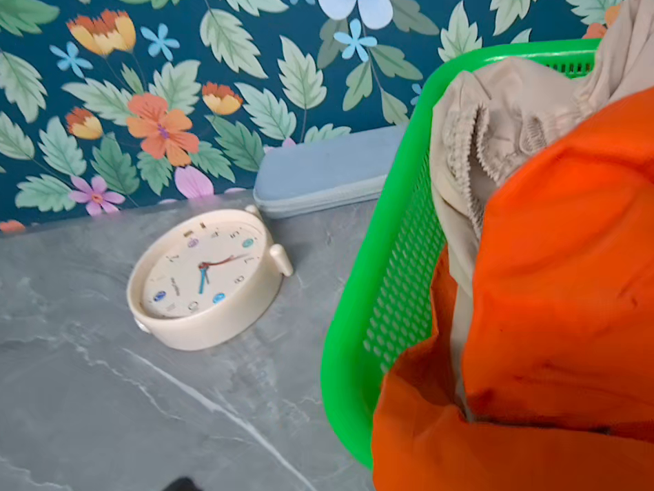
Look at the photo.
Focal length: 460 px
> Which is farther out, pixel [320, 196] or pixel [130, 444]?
pixel [320, 196]
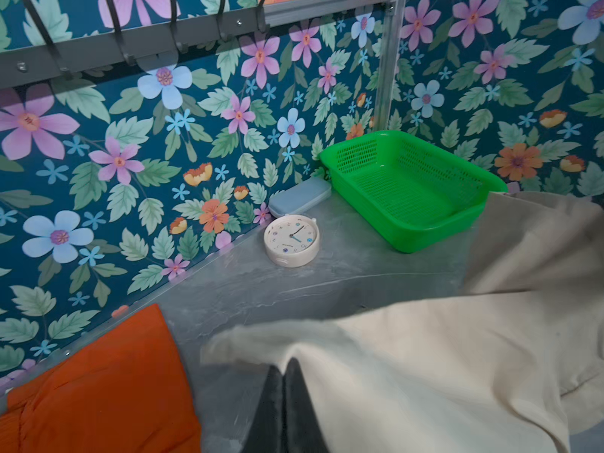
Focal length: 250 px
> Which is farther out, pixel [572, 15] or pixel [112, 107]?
pixel [572, 15]
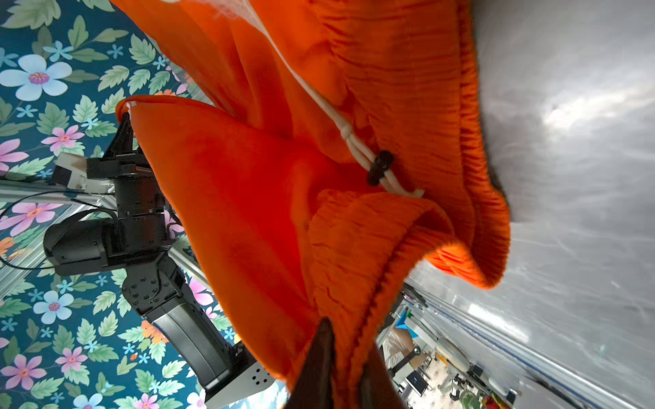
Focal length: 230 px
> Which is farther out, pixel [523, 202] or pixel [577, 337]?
pixel [577, 337]
